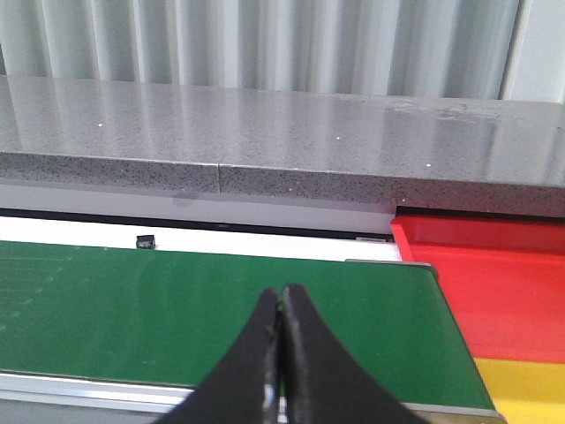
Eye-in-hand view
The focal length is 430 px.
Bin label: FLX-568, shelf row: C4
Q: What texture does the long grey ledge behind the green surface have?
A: Speckled, like granite
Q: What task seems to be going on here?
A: The gripper seems to be over a green conveyor-like surface beside coloured trays, perhaps for sorting, though no item is being held.
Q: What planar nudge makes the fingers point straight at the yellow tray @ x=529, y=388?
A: 18.6 centimetres to the right and 17.9 centimetres down
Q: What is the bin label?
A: FLX-568
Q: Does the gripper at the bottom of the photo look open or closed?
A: It looks closed
